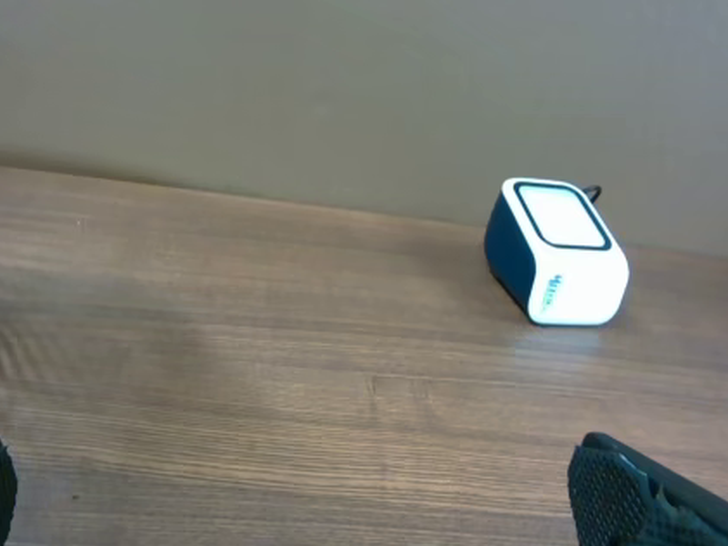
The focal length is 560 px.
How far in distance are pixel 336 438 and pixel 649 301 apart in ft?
1.279

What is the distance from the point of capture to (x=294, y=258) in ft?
1.682

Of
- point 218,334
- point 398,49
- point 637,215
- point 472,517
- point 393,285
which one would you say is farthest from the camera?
point 637,215

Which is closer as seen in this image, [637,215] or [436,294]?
[436,294]

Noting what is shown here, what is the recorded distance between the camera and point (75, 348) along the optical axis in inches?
13.80

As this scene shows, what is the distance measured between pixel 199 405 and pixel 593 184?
51.3 centimetres

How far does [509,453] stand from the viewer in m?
0.359

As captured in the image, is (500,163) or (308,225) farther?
(500,163)

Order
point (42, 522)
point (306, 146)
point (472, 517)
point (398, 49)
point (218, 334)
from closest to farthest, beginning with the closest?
1. point (42, 522)
2. point (472, 517)
3. point (218, 334)
4. point (398, 49)
5. point (306, 146)

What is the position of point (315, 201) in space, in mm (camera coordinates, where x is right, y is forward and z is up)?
(-56, 633, 81)

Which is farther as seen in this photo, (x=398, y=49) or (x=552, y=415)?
(x=398, y=49)

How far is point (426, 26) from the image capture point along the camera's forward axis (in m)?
0.548

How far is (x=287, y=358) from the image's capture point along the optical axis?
390 mm

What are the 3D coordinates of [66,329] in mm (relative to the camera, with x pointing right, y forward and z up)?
(-204, 364, -39)

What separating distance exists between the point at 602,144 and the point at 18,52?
612 mm

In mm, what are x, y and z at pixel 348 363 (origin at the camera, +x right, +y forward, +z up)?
(-12, 399, -64)

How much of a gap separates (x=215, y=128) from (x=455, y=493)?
430 mm

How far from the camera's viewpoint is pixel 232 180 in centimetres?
61.0

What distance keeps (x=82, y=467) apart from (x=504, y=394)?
0.905 ft

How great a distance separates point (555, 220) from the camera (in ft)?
1.686

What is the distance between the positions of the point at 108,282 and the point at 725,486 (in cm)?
44.3

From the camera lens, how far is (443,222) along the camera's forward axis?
65.7 centimetres

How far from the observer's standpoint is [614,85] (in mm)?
600
